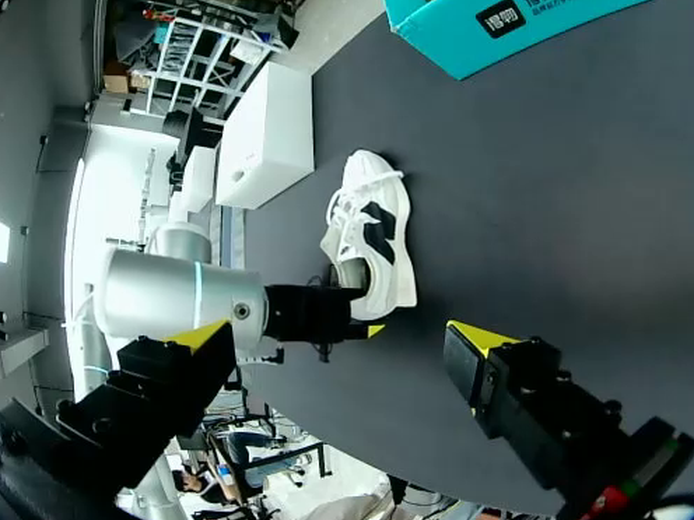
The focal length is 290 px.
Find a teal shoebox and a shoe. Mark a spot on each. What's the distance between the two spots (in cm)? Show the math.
Teal shoebox: pixel (463, 30), depth ≈ 29.6 cm
Shoe: pixel (367, 214), depth ≈ 44.3 cm
Difference in the image plane ≈ 26.4 cm
Depth difference = 44.3 − 29.6 = 14.7 cm
Total distance = √(difference in the image plane² + depth difference²) = √(26.4² + 14.7²) = 30.2 cm
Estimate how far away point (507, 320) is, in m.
0.316
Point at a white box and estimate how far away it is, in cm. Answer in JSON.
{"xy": [267, 133], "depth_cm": 63.4}
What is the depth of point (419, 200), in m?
0.455
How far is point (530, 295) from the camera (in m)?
0.297
